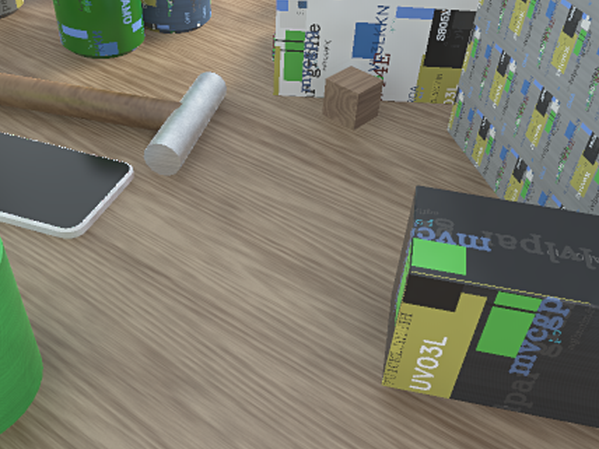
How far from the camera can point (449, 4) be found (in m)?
0.48

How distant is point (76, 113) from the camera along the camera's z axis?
47.0cm

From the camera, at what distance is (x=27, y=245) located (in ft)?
1.23

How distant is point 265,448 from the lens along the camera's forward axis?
0.28 meters

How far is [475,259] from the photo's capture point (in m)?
0.27

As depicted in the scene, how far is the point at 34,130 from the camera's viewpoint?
46.6 centimetres

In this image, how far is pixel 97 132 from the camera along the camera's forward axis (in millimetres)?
470

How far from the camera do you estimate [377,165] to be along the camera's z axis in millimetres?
459
